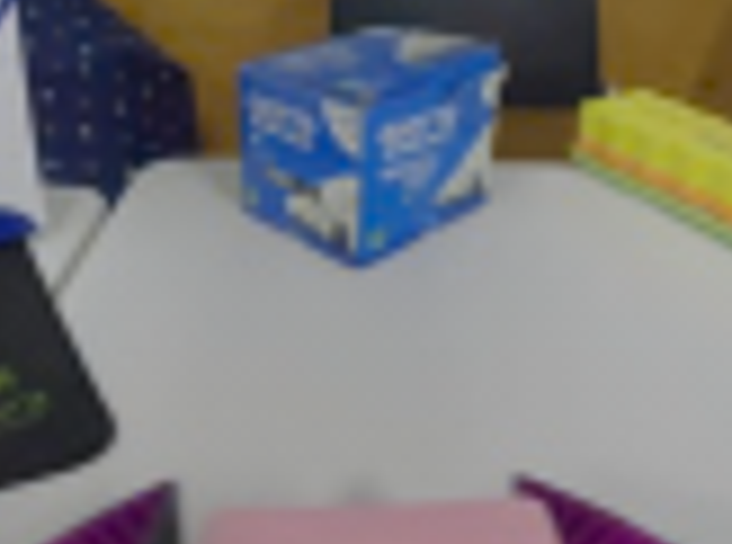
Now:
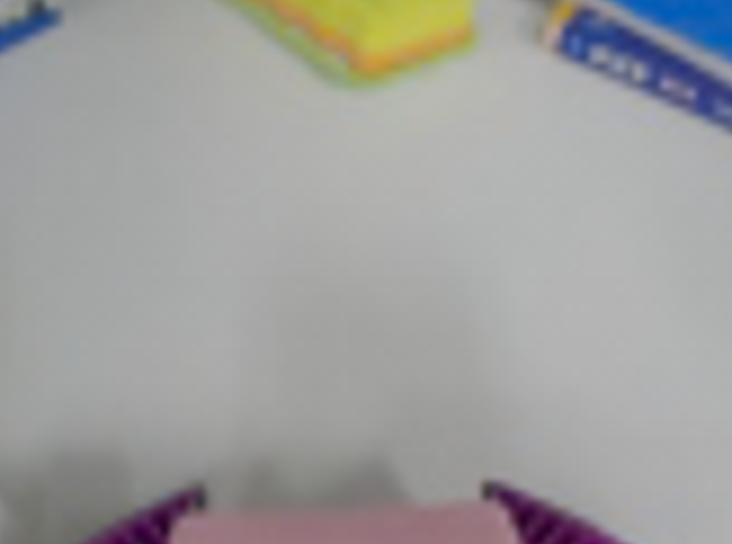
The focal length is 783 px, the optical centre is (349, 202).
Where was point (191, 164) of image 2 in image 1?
[671, 314]
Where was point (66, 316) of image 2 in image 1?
[638, 429]
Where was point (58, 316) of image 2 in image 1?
[630, 430]
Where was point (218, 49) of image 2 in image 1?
[635, 227]
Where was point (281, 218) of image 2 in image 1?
out of view
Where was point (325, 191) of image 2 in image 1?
out of view
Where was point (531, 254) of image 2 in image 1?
out of view
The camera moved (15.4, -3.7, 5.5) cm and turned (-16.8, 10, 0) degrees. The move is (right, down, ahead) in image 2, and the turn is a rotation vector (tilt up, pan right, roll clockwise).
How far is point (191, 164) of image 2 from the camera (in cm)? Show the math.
In image 1: (671, 314)
Lens distortion: too large to triangulate
Depth ≈ 31.4 cm
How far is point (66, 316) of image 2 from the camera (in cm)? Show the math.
In image 1: (638, 429)
Lens distortion: too large to triangulate
Depth ≈ 24.9 cm
